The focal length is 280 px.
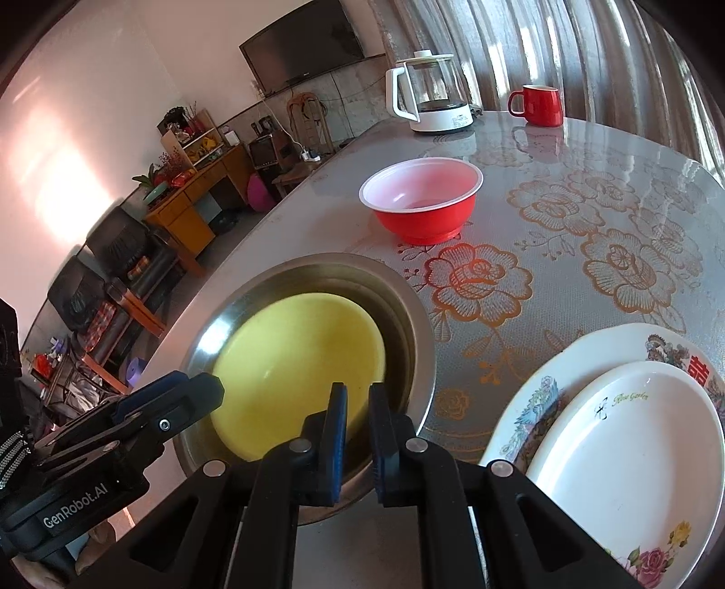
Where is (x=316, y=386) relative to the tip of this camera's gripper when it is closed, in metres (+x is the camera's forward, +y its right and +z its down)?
(0.036, -0.026, 0.006)

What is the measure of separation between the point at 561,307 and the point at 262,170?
2.607m

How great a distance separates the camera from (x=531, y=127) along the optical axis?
1.204 feet

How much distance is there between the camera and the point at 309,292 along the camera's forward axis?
0.188 meters

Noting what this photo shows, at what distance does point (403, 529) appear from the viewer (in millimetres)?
116

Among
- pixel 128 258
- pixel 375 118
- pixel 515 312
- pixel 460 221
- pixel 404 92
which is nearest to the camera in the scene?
pixel 515 312

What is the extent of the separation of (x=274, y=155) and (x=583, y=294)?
2.432 m

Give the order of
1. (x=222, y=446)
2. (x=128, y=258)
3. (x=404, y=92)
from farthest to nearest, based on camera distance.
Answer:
1. (x=128, y=258)
2. (x=404, y=92)
3. (x=222, y=446)

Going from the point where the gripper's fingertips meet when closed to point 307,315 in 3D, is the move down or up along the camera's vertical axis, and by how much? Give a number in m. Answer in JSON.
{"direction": "up", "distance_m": 0.037}

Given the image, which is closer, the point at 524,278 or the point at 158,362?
the point at 524,278

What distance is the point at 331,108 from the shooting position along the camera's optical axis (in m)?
1.641

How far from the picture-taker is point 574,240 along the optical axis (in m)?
0.190

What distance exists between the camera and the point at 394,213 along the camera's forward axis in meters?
0.205

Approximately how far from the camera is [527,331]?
162 millimetres

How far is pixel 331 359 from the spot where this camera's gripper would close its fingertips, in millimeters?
42

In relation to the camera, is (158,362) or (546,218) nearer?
(546,218)

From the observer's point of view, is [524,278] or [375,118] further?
[375,118]

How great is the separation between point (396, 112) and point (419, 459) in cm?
52.1

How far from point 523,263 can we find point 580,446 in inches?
5.95

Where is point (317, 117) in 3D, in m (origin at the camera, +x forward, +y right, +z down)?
(1.686, -0.293, -1.499)

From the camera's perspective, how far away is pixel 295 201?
1.359ft

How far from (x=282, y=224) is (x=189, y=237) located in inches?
88.86

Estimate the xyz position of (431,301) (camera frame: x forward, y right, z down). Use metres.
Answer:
(0.204, 0.056, -0.012)

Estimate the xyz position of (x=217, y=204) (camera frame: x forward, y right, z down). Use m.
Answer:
(2.576, -1.508, -1.223)

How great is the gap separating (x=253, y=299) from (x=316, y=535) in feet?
0.541

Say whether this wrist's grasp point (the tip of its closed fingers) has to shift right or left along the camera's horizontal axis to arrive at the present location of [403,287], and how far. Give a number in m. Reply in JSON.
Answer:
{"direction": "right", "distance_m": 0.024}

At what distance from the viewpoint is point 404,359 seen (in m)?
0.137
